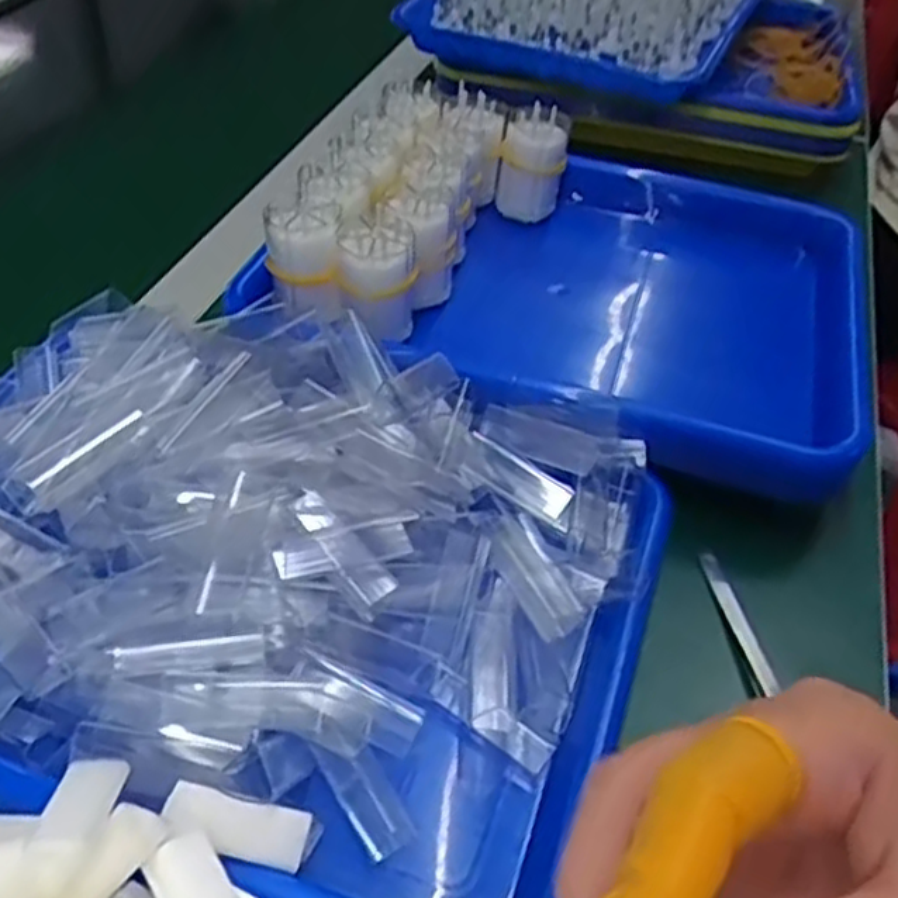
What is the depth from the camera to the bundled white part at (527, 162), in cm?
59.1
